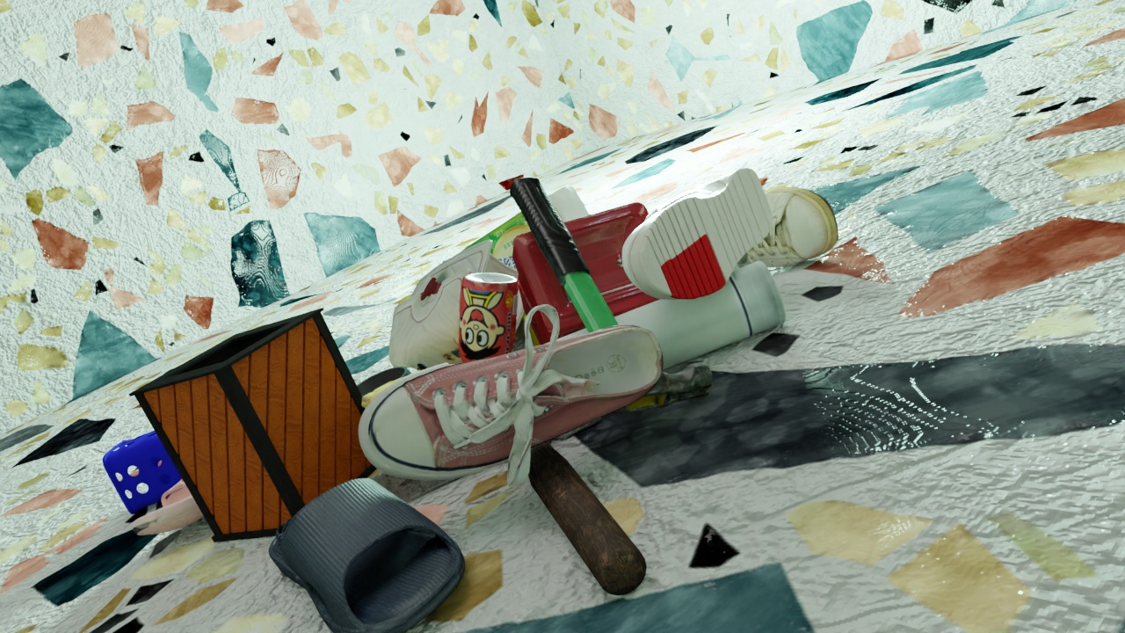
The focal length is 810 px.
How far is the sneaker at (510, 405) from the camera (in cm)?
59.5
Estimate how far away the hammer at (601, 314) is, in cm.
76.4
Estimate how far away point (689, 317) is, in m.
0.746
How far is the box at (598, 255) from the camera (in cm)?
87.9
